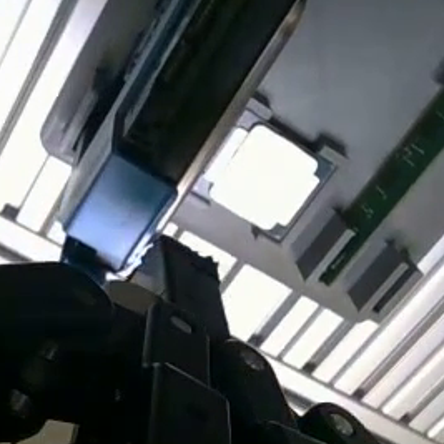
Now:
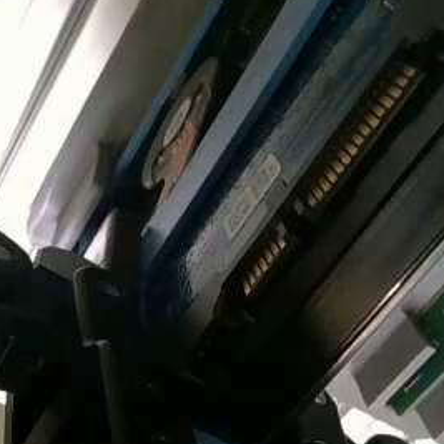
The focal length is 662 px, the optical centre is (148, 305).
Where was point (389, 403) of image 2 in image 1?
[321, 279]
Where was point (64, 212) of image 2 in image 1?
[68, 124]
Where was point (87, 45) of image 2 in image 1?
out of view
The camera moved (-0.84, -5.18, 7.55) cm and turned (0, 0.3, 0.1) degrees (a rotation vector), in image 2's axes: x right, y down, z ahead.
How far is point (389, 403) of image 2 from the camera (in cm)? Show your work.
Match in image 1: (321, 279)
Lens distortion: small
Without the rotation = (321, 279) rotated by (0, -0.3, -0.1) degrees = (317, 279)
Parallax in y = 279 - 403 = -124 px
Pixels from centre = 279 - 305 = -26 px
Depth = (focal length × move down - pixels from centre × move ahead) / parallax = (662 × (-5.18) - (-26) × 7.55) / (-124) = (-3429.16 - (-196.3)) / (-124) = -3232.86 / (-124) = 26.1 cm
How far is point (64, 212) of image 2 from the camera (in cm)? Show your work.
Match in image 1: (68, 124)
Lens distortion: small
Without the rotation = (68, 124) rotated by (0, -0.3, -0.1) degrees = (64, 124)
Parallax in y = 124 - 212 = -88 px
Pixels from centre = 124 - 305 = -181 px
Depth = (focal length × move down - pixels from centre × move ahead) / parallax = (662 × (-5.18) - (-181) × 7.55) / (-88) = (-3429.16 - (-1366.55)) / (-88) = -2062.61 / (-88) = 23.4 cm
